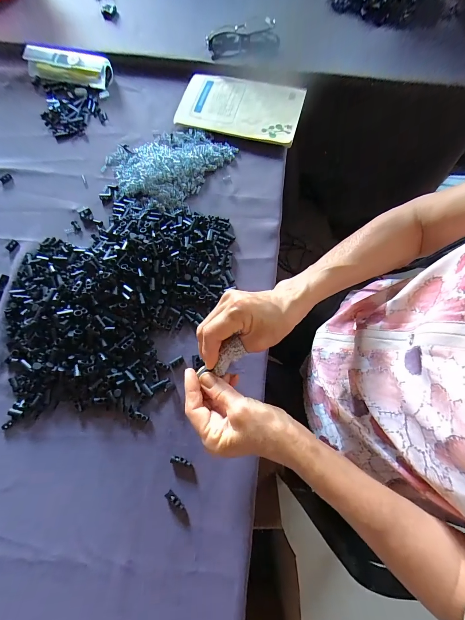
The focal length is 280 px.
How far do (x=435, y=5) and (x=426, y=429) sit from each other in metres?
0.82

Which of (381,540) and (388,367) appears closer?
(381,540)

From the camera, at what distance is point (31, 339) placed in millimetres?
349

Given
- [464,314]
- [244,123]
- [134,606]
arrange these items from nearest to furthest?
[464,314] → [134,606] → [244,123]

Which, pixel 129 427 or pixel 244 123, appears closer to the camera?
pixel 129 427

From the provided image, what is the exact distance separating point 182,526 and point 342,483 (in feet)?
0.60

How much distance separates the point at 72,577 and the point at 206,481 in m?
0.17

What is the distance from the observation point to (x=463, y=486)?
0.20 m

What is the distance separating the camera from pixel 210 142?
0.47m

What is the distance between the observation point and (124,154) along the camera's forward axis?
1.537 feet

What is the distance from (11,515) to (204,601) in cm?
23.5

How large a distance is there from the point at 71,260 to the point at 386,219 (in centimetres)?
43.1

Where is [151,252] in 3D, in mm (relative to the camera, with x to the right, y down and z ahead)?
(-110, -78, 375)

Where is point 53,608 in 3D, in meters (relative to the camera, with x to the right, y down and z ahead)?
(-0.185, 0.309, 0.286)

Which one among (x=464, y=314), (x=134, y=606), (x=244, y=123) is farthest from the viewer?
(x=244, y=123)

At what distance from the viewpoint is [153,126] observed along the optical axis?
1.603 ft

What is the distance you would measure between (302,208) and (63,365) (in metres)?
0.79

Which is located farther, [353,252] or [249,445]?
[353,252]

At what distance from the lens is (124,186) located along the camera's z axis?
0.44 metres

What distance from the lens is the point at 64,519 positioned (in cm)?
31.1

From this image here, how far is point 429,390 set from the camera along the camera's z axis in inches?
9.33

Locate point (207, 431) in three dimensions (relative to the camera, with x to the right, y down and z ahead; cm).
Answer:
(-2.2, 11.0, 25.1)

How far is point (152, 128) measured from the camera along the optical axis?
48.8 cm
